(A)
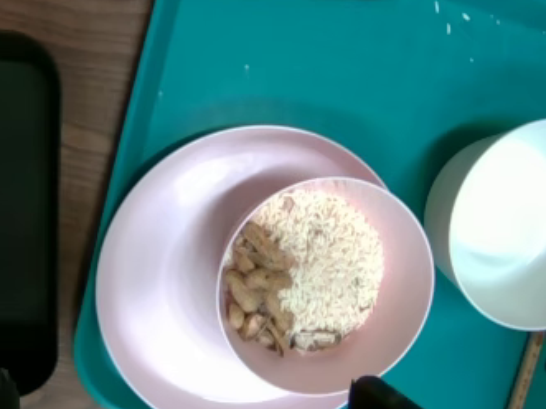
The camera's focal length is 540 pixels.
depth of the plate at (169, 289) ~12.1 in
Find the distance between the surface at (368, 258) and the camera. ~12.7 in
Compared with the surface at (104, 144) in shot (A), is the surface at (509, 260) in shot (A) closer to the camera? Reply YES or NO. NO
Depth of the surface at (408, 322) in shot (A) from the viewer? ~12.3 in
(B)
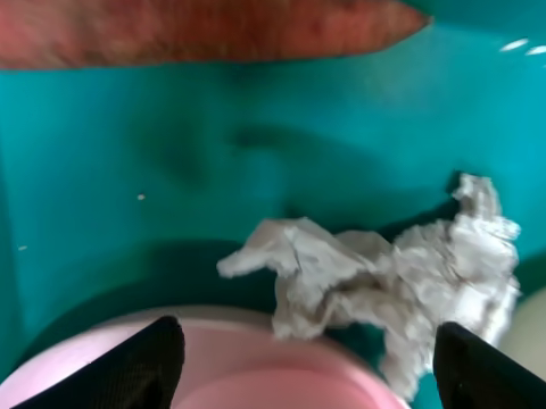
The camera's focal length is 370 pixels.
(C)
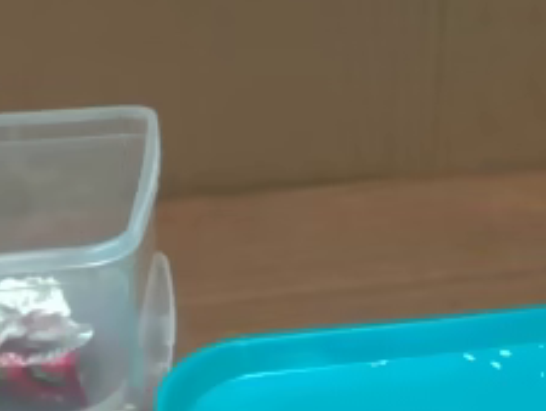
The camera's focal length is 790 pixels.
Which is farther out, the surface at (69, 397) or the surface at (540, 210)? the surface at (540, 210)
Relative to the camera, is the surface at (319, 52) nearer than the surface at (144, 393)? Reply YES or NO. NO
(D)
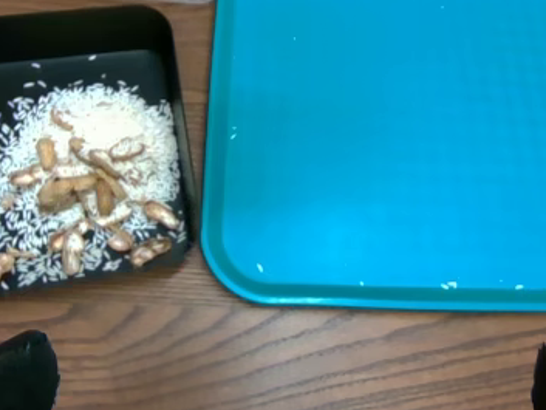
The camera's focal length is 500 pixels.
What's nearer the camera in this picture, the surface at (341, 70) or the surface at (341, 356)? the surface at (341, 356)
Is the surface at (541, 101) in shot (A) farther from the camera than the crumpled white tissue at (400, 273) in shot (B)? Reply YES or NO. YES
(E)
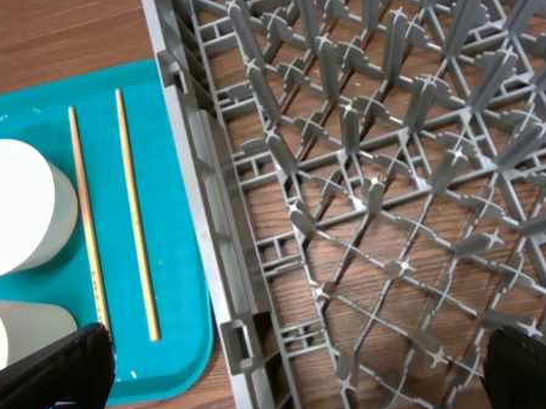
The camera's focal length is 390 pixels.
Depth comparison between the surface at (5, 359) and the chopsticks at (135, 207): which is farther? the chopsticks at (135, 207)
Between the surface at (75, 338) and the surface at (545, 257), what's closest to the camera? the surface at (75, 338)
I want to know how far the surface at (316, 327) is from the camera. ~12.0 in
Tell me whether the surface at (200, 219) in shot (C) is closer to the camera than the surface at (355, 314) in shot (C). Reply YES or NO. NO
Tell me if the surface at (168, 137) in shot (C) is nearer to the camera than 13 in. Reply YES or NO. NO
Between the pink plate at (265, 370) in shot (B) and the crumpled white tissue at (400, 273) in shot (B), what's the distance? ~2.3 in
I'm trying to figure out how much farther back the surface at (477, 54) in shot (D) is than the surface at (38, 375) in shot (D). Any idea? ~12.6 in
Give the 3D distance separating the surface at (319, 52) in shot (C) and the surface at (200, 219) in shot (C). ~5.9 in
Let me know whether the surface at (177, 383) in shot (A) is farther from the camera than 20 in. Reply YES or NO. NO
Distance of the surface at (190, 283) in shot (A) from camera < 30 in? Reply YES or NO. YES
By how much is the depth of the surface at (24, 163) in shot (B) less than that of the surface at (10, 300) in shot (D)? 7.7 in
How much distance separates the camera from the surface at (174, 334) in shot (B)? ~3.6 in
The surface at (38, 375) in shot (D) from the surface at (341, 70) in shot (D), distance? ~13.6 in
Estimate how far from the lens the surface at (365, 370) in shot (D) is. ~13.0 in
